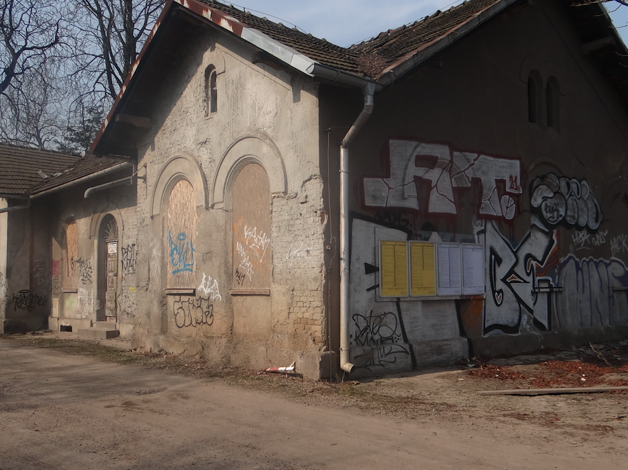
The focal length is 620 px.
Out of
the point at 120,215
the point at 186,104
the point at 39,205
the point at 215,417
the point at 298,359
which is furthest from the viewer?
the point at 39,205

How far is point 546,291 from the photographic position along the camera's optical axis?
12109mm

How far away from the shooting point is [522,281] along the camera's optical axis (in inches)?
457

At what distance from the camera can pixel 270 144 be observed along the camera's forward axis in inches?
382

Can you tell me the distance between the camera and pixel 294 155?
30.2ft

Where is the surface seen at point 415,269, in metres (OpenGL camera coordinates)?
(1.59, -0.53, -9.64)

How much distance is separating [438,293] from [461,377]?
148 centimetres

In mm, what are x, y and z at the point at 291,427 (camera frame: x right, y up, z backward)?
(-233, -1992, -6405)

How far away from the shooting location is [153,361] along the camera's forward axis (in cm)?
1130

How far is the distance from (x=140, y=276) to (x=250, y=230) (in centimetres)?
394

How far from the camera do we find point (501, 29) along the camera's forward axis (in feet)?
38.8

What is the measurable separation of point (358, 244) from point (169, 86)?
231 inches

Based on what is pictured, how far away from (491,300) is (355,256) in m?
3.39

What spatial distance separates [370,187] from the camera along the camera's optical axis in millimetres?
9160

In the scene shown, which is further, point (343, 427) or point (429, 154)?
point (429, 154)

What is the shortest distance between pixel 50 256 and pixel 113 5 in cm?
1269

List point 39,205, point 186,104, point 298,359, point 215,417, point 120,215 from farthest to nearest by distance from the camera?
point 39,205
point 120,215
point 186,104
point 298,359
point 215,417

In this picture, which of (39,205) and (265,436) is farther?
(39,205)

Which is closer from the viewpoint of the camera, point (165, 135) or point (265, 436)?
point (265, 436)

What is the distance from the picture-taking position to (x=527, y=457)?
17.4ft

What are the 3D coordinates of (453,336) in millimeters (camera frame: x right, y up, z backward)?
(2295, -1673, -10168)

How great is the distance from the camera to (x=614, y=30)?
13554 millimetres

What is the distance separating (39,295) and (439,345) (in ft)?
45.4
